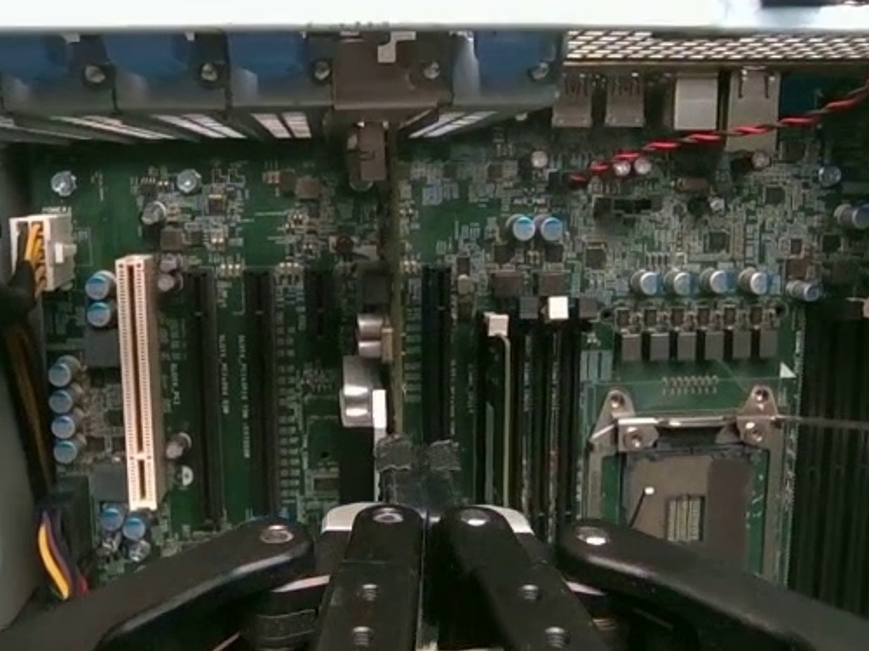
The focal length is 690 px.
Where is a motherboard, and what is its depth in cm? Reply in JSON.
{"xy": [565, 329], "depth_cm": 23.9}
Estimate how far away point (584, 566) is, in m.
0.096
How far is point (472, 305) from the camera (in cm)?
24.3
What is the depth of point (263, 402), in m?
0.240
